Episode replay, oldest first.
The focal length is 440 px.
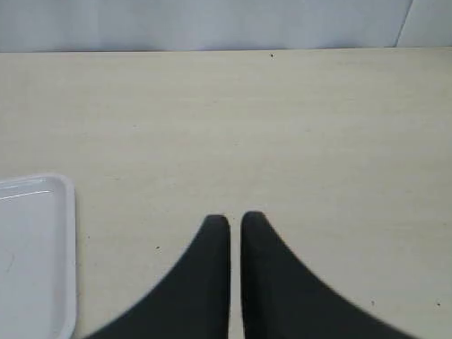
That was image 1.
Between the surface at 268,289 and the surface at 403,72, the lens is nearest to the surface at 268,289.
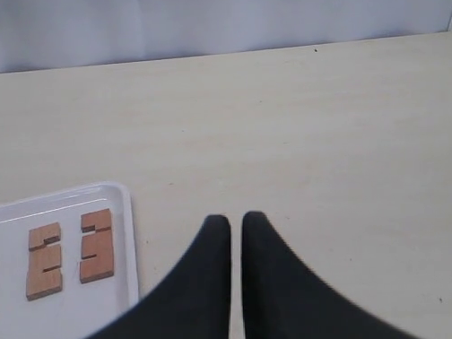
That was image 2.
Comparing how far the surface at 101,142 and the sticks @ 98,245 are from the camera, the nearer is the sticks @ 98,245.
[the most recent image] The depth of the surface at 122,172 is 464 mm.
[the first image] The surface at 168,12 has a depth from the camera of 620 mm.
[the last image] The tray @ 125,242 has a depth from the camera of 374 mm.
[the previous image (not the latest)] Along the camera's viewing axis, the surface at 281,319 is 68 mm out.
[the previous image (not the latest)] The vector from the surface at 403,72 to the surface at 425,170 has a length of 245 mm.
